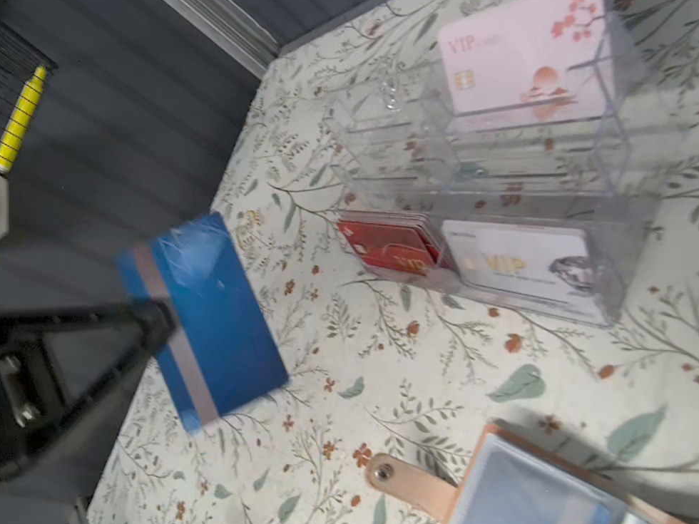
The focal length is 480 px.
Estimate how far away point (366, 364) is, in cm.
37.6
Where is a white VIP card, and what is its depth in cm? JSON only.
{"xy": [508, 258], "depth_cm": 27.4}
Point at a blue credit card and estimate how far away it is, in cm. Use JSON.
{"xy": [218, 358], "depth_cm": 22.2}
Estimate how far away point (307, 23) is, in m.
0.726
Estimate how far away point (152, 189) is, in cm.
74.1
